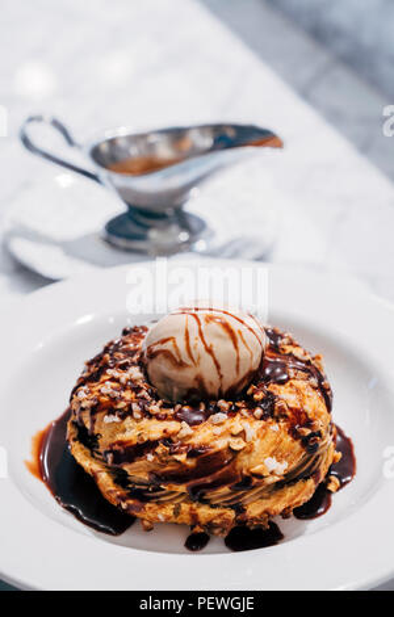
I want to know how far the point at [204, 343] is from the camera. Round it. Approx. 49 cm
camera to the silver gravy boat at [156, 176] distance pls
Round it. Approx. 67 cm
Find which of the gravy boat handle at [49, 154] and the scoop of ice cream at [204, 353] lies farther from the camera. The gravy boat handle
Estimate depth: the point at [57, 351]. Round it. Approx. 57 cm
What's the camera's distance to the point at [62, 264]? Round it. Approx. 64 cm
